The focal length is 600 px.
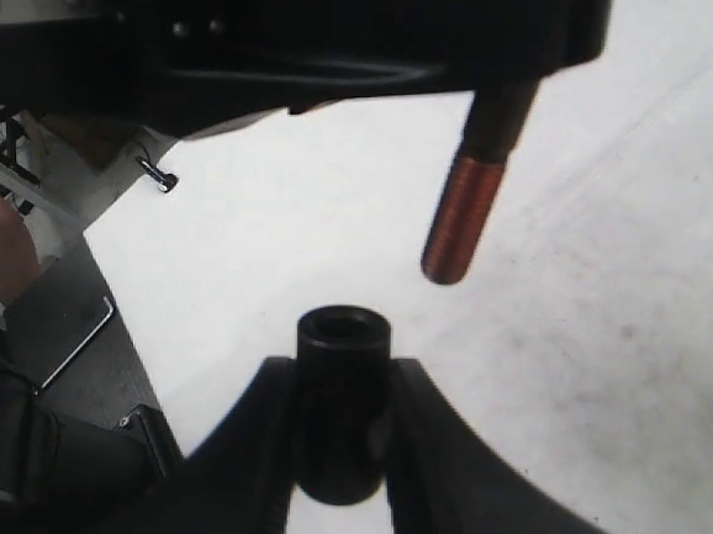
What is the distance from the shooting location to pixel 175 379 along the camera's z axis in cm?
51.7

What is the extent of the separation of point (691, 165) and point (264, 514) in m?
0.40

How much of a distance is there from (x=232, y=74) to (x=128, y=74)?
0.062ft

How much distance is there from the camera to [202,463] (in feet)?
0.27

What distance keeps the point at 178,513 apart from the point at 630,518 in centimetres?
31.6

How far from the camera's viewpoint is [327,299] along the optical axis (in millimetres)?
480

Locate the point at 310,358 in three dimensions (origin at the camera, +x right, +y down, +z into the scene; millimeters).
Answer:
(-8, 16, 107)

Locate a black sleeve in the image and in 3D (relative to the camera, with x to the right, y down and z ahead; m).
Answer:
(343, 340), at (-0.002, 0.013, 0.107)

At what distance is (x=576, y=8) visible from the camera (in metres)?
0.09

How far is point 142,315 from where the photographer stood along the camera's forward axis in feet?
1.89

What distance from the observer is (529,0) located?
7.6 cm

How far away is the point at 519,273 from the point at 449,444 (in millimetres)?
341

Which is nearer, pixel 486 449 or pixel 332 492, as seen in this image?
pixel 486 449

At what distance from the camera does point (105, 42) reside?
10.2 centimetres

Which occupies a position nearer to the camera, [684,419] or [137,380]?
[684,419]

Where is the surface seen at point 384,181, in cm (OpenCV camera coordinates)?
(2.3, -7.2, 50.9)

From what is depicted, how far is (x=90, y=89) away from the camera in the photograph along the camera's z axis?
10.6 cm

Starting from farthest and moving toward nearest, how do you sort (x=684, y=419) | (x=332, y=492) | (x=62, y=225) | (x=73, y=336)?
1. (x=62, y=225)
2. (x=73, y=336)
3. (x=684, y=419)
4. (x=332, y=492)
